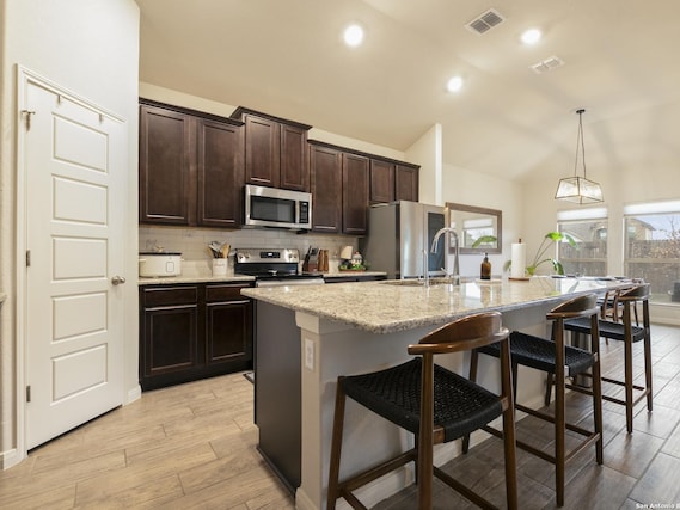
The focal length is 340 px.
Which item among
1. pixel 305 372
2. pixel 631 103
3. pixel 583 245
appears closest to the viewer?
pixel 305 372

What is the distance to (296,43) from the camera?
10.8 feet

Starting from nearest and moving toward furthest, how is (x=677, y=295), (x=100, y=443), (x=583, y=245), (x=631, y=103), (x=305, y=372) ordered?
(x=305, y=372), (x=100, y=443), (x=631, y=103), (x=677, y=295), (x=583, y=245)

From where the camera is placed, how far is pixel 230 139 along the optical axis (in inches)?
135

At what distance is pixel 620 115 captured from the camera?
4762 millimetres

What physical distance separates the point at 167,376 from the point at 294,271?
1688 millimetres

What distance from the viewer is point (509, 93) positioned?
4.28m

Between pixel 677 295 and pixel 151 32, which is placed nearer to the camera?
pixel 151 32

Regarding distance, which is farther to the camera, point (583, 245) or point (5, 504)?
point (583, 245)

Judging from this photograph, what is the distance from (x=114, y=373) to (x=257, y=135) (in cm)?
245

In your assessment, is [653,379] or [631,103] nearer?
[653,379]

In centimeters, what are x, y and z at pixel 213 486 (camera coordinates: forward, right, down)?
(169, -61, 112)

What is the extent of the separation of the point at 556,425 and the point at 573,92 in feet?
14.5

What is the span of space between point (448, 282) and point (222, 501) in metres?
1.90

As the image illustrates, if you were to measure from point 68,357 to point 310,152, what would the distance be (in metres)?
2.89

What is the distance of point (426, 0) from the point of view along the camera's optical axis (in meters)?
2.96

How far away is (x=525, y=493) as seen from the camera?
154 centimetres

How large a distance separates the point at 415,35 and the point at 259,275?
2895 millimetres

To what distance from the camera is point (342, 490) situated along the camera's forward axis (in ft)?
4.33

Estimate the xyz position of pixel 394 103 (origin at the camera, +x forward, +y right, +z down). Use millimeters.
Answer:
(4260, 696, -1895)

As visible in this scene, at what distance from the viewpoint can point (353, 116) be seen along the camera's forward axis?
4371mm

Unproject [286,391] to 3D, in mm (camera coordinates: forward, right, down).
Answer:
(1634, -249, 642)

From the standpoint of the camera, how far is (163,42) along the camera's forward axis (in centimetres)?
309
